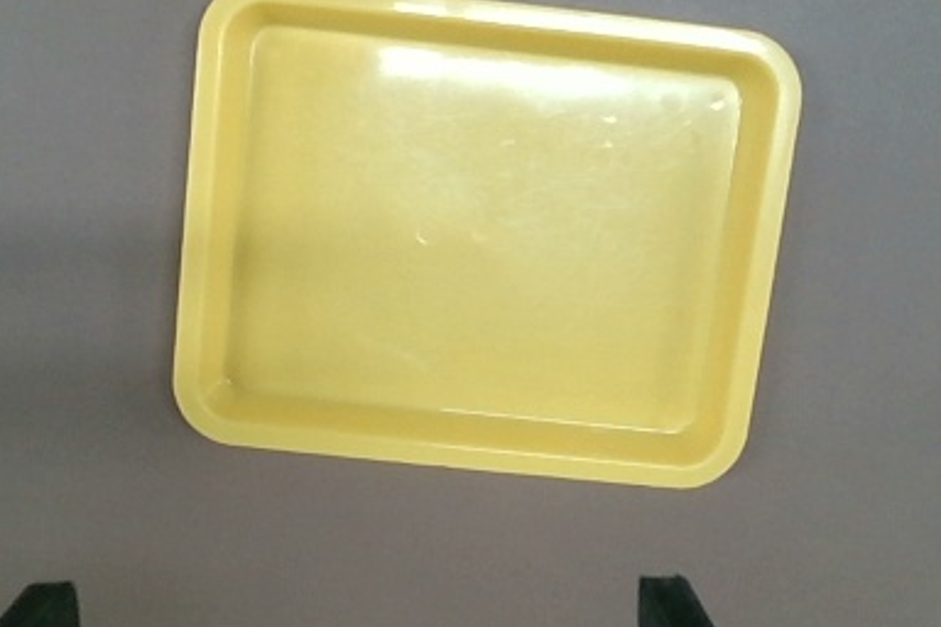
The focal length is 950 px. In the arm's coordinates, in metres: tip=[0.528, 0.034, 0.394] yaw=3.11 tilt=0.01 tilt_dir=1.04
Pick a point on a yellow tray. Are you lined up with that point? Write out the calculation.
Yellow tray: pixel (479, 241)
Going straight down, the gripper lands at: (402, 265)
Error right in the picture ~ 0.046 m
Error up in the picture ~ 0.014 m
Picture right, in the arm's axes = (cos(yaw), sin(yaw)) = (cos(3.11), sin(3.11)) = (-1.000, 0.032)
Picture up, in the arm's axes = (-sin(yaw), cos(yaw)) = (-0.032, -1.000)
Move = error right * picture right + error up * picture up = 0.046 * (-1.000, 0.032) + 0.014 * (-0.032, -1.000) = (-0.046, -0.013) m
Target = tip + move = (0.528, 0.034) + (-0.046, -0.013) = (0.482, 0.021) m
Distance to move = sqrt((-0.046)**2 + (-0.013)**2) = 0.048 m
Lined up (within 0.02 m)? 0.048 >= 0.02, so no
